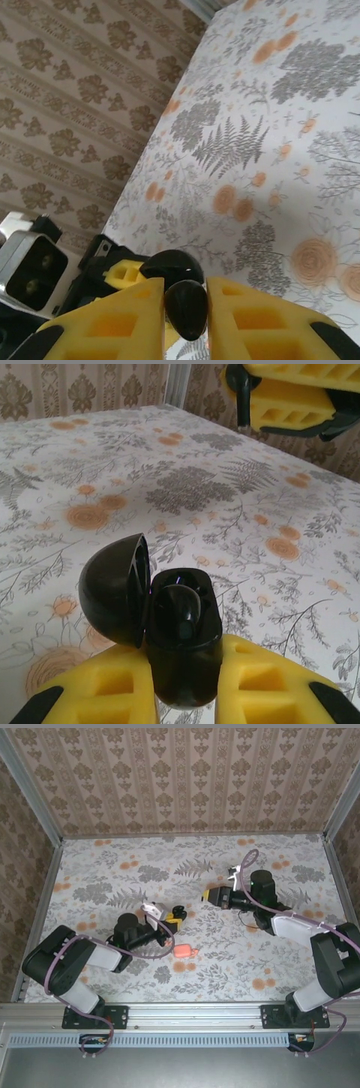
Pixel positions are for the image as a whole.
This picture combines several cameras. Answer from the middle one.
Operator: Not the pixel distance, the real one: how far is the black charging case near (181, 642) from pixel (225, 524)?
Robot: 29.2 cm
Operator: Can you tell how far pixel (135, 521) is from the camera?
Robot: 32.0 cm
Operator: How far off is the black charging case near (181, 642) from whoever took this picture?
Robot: 6.8 cm
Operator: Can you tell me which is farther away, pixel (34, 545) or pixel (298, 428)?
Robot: pixel (34, 545)
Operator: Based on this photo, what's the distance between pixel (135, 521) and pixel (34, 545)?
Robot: 10.5 cm
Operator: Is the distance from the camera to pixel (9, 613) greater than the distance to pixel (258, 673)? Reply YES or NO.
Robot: YES
